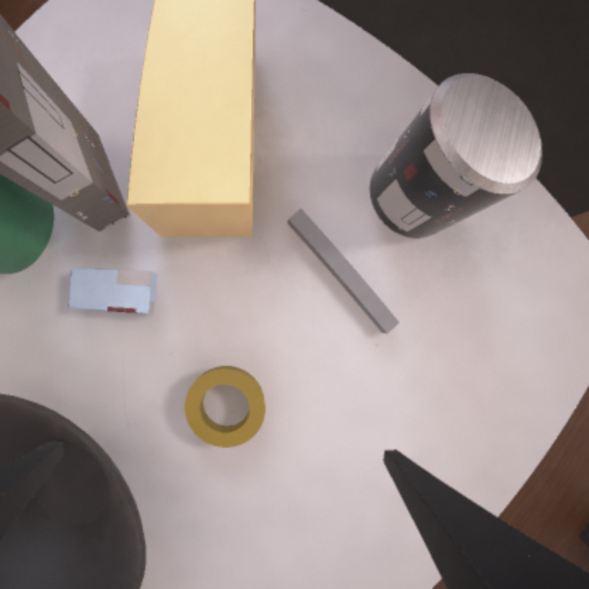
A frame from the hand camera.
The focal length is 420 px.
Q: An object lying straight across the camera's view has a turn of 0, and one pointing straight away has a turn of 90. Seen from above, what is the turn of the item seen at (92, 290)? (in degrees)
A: 3
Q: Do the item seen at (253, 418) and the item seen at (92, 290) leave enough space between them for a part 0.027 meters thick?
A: yep
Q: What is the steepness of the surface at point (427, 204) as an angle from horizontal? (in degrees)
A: 90
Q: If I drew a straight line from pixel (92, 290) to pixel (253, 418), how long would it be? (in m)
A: 0.136
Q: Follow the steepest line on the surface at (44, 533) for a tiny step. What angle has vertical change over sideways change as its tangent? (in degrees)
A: 55
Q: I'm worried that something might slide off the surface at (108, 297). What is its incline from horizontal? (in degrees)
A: 0
